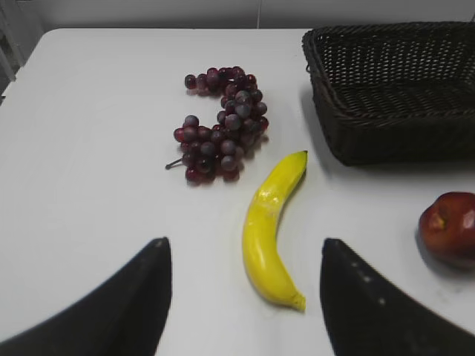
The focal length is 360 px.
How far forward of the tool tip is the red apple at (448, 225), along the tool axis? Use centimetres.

20.8cm.

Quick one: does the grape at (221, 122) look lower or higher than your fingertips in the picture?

Higher.

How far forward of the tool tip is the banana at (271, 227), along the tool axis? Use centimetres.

22.8cm.

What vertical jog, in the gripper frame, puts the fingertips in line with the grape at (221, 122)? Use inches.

1.8in down.

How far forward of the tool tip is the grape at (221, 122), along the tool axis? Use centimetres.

37.4cm.

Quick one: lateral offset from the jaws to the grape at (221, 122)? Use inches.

1.0in left.

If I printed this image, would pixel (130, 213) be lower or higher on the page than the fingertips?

Higher.

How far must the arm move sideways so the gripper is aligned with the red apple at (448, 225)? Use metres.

0.196m right.

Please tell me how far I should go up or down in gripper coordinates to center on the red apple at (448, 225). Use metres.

0.103m down.

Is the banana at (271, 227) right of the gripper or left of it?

Right.

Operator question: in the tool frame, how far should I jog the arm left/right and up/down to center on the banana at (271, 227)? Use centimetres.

3.0cm right and 11.8cm down.

